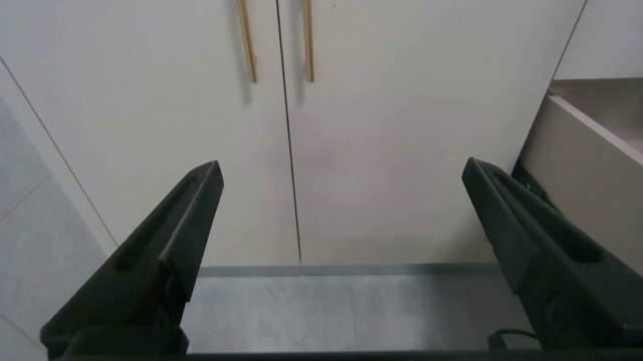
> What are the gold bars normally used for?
They are handles for pulling the doors open.
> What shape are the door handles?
They are long, thin, straight bars.
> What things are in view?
White cabinet doors, gold handles, an open drawer, grey floor, black gripper fingers and a dark cable.
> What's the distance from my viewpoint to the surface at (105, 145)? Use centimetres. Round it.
53
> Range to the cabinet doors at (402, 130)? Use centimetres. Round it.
53
